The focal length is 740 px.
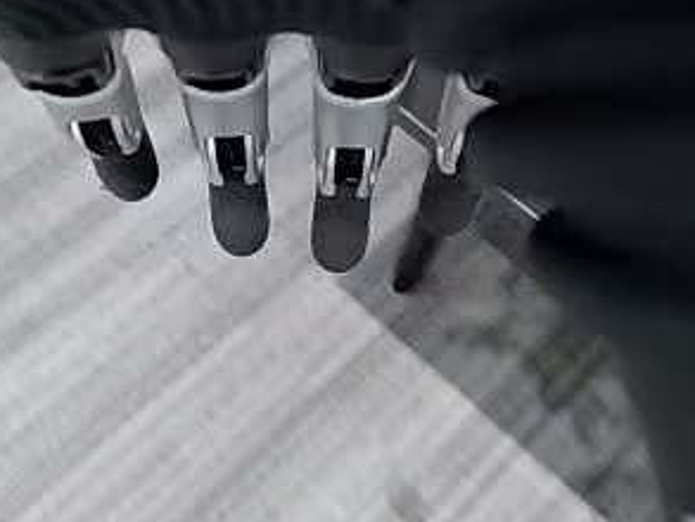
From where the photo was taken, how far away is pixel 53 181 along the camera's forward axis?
721mm

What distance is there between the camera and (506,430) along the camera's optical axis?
2.187 ft

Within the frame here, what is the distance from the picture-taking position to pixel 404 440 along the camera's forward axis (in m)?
0.65

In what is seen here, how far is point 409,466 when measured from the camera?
0.64 metres

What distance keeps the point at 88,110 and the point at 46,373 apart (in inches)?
21.26

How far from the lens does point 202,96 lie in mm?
142

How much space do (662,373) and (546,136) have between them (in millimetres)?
22

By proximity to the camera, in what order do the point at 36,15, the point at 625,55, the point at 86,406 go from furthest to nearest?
the point at 86,406
the point at 36,15
the point at 625,55

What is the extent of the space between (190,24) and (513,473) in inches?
24.61

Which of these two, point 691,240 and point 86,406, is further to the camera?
point 86,406

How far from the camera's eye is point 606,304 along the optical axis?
2.47 inches

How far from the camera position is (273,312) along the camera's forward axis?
2.258 ft

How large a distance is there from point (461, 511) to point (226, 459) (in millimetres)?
208

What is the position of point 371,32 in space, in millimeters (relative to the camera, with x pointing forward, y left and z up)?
(88, -3, 26)

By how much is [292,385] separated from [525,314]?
243 mm

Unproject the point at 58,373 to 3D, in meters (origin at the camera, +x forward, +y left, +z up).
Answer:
(0.628, 0.251, -0.098)

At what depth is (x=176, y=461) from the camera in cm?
60.7

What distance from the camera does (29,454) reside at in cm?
59.2

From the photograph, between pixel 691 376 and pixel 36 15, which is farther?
pixel 36 15

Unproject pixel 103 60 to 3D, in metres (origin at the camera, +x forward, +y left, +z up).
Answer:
(0.128, 0.041, 0.033)

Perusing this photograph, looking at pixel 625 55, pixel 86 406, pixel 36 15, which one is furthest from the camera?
pixel 86 406

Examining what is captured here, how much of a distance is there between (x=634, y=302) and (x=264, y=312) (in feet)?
2.09

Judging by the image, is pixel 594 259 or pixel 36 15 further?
pixel 36 15
